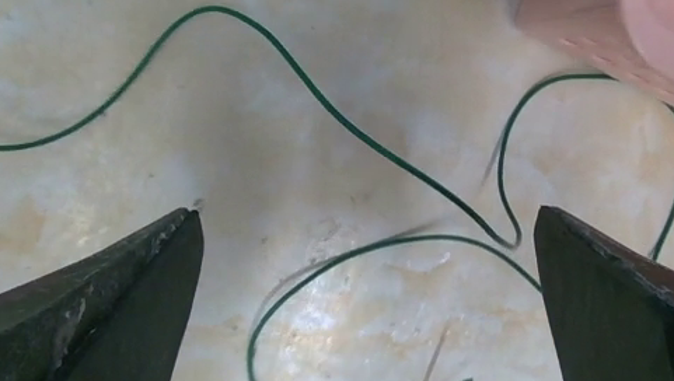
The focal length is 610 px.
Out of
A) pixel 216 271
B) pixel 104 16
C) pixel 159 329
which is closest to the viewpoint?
pixel 159 329

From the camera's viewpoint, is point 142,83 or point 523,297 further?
point 523,297

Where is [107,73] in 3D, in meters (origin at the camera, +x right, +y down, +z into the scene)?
(-0.076, -0.039, 0.204)

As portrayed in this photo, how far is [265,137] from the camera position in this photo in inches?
8.44

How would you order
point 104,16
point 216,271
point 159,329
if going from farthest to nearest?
point 216,271 > point 104,16 > point 159,329

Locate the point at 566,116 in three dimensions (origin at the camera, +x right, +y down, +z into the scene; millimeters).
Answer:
(90, -29, 229)

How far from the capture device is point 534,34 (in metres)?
0.213

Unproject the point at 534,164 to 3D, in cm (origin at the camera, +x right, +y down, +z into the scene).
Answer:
(7.7, -1.0, 23.1)

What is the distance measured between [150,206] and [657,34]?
165mm

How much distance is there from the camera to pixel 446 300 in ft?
0.772

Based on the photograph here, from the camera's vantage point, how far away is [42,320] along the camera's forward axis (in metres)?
0.086

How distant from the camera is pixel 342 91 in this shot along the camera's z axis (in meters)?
0.215

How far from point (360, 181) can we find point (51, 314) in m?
0.144

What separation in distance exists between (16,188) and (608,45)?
19.2cm

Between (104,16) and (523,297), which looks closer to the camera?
(104,16)

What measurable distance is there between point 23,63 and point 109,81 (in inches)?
1.06

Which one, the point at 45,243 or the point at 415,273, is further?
the point at 415,273

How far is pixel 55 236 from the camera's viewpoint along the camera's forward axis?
8.30 inches

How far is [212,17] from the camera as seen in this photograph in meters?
0.205

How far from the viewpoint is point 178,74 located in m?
0.207

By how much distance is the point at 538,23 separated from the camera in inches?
7.78

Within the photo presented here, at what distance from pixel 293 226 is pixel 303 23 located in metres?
0.072

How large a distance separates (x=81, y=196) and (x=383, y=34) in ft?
0.383
